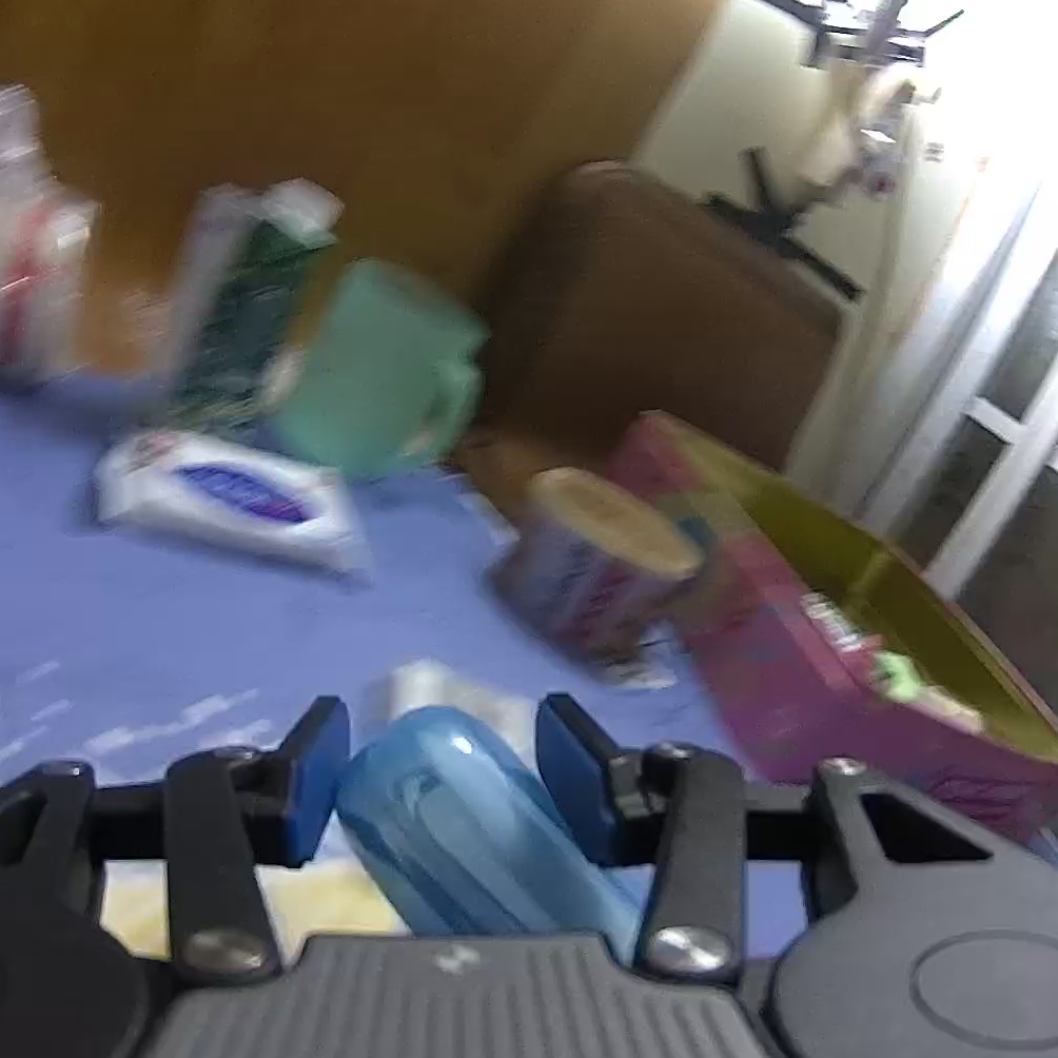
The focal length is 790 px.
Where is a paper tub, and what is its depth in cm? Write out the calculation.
Location: (586, 569)
Opposite edges: (518, 524), (665, 618)
Size in the image = √((665 − 518)² + (618 − 524)²) = 174 px
True size ≈ 8.1 cm
Depth = focal length × true size / size in the image = 790 × 8.1 / 174 = 36.8 cm
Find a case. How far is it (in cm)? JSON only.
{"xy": [470, 822], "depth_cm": 11.2}
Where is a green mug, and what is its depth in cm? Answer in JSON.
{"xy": [386, 369], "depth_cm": 38.7}
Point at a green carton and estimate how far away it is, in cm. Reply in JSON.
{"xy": [238, 306], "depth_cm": 31.6}
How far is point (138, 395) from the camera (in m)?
0.341
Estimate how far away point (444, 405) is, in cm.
39.2
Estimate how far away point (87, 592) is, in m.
0.230
